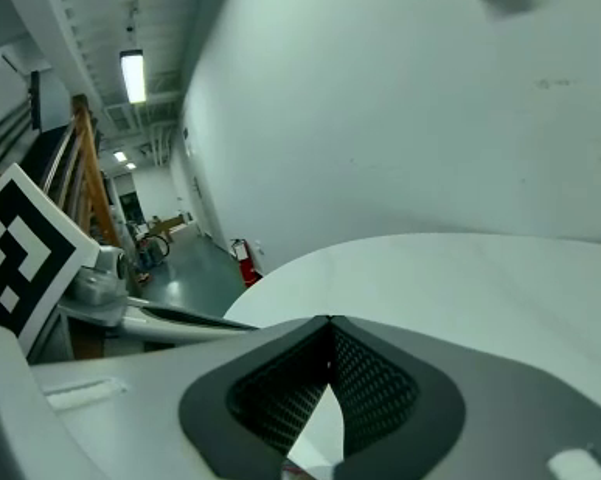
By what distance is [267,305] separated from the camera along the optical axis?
1.556 feet

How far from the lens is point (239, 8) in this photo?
3.036 ft

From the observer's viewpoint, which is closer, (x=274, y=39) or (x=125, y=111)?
(x=274, y=39)

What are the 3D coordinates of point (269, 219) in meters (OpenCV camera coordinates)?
(-0.200, -0.127, 1.508)

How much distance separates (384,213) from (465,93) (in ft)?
1.370

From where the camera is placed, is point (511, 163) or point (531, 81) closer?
point (531, 81)

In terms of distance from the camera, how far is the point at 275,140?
1.085m

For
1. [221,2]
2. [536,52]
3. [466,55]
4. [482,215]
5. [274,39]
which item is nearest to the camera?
[536,52]

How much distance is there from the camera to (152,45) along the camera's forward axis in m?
1.788

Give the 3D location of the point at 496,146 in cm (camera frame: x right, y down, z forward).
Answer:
(40.4, -18.5, 36.1)

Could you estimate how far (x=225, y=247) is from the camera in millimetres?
3093

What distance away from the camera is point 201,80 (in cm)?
181.7

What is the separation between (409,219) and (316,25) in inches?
28.42

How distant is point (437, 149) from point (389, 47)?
0.299 meters

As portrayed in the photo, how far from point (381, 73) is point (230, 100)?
1219mm

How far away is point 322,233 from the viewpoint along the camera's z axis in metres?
1.055

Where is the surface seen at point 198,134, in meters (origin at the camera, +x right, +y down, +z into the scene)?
(-1.193, -1.156, 2.438)

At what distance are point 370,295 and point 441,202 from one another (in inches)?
12.76

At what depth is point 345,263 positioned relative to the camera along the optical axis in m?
0.547

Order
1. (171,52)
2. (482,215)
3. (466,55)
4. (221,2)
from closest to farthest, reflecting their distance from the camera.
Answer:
(466,55) → (482,215) → (221,2) → (171,52)

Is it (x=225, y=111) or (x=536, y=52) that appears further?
(x=225, y=111)

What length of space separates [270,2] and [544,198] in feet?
3.985

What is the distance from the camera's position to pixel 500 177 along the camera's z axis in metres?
0.378
